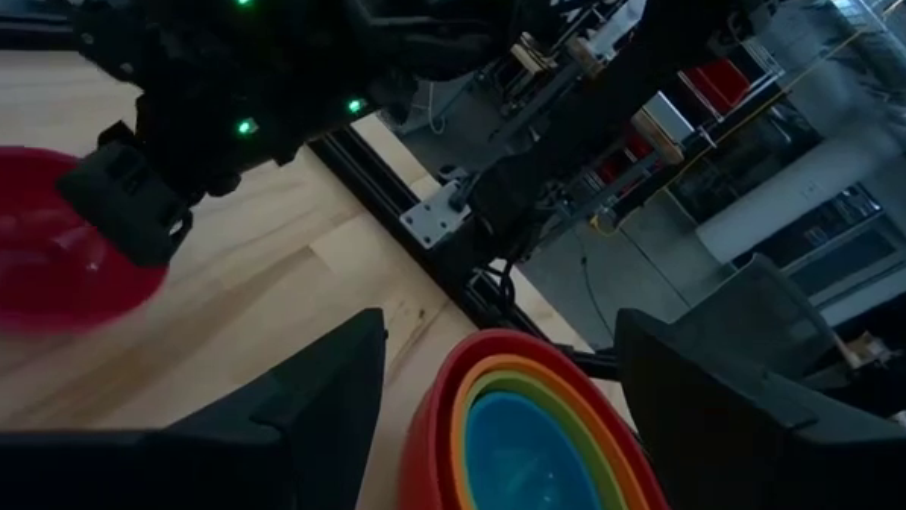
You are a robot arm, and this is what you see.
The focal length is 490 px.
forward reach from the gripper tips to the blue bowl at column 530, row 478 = 22.4 cm
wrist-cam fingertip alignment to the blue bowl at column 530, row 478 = 4.4 cm right, 26.6 cm down
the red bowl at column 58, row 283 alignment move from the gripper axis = 25.2 cm left, 6.2 cm down
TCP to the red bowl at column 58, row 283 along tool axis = 16.7 cm
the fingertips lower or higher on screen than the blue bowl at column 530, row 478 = higher
